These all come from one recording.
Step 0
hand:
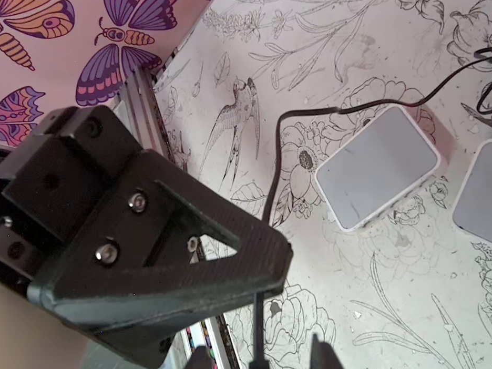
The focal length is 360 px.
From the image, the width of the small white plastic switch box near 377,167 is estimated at 69 mm.
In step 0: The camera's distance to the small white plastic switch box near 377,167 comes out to 316 mm.
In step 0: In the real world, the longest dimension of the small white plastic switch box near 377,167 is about 104 mm.
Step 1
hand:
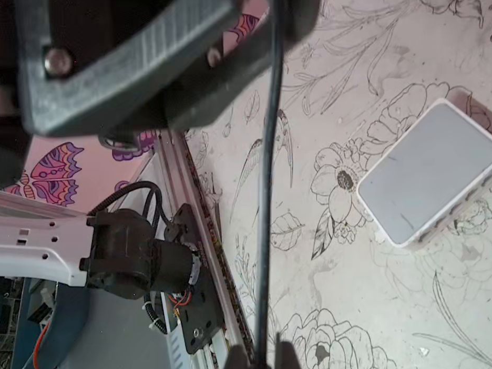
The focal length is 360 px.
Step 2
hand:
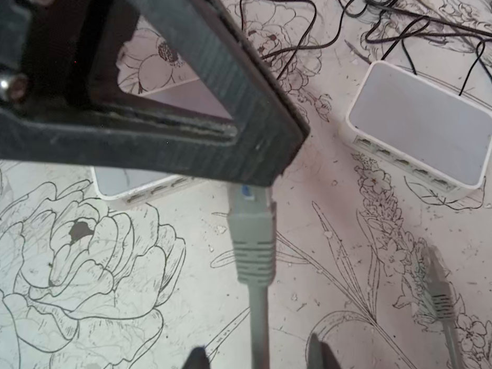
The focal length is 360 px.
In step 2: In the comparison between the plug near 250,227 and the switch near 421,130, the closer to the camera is the plug.
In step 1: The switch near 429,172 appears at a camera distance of 276 mm.
